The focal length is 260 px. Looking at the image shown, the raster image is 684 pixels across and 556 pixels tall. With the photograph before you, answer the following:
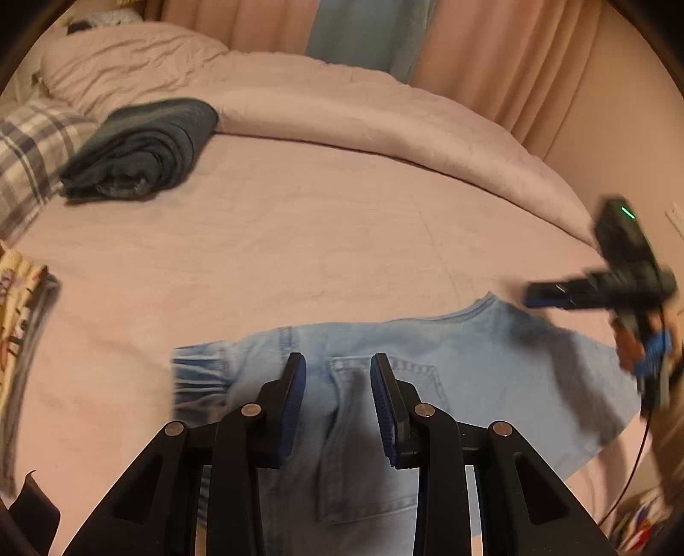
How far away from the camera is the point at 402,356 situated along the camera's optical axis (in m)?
0.165

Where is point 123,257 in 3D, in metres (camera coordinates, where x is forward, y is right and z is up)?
(0.173, -0.192, 0.030)

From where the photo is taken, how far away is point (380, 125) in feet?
1.233

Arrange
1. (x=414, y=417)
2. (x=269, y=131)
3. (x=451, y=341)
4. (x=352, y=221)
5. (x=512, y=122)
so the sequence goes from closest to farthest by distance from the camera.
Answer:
(x=414, y=417), (x=451, y=341), (x=352, y=221), (x=269, y=131), (x=512, y=122)

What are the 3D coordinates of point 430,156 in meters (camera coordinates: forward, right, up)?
(0.412, 0.156, 0.240)

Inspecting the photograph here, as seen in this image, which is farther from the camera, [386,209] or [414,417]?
[386,209]

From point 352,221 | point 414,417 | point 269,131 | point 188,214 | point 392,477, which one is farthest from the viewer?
point 269,131

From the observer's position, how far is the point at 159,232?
0.200 metres

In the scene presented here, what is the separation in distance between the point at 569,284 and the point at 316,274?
226 mm

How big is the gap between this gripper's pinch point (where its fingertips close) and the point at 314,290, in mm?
83

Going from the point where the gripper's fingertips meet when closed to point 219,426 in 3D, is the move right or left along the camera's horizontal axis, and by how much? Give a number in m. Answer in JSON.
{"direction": "left", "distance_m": 0.036}

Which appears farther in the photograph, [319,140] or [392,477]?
[319,140]

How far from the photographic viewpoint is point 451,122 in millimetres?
539

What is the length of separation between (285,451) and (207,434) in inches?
1.03

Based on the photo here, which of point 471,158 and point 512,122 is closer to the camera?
point 471,158

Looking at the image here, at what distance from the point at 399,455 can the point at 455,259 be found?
25.1 cm

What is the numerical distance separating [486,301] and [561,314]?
0.584 ft

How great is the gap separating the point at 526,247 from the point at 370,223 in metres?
0.284

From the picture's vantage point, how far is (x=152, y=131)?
0.622 feet

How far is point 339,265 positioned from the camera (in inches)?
8.88

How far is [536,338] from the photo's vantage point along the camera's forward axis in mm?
222

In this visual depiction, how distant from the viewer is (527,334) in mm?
221

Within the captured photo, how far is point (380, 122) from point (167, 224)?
35.8cm

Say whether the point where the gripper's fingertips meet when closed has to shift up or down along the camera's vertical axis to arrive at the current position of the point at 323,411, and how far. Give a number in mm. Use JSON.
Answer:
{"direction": "down", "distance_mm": 26}

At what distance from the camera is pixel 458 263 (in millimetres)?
273

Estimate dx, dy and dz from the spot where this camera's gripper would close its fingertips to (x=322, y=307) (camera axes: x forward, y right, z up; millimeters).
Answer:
(64, -14, 24)

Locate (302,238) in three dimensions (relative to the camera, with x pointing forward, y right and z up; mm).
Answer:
(237, -36, 49)
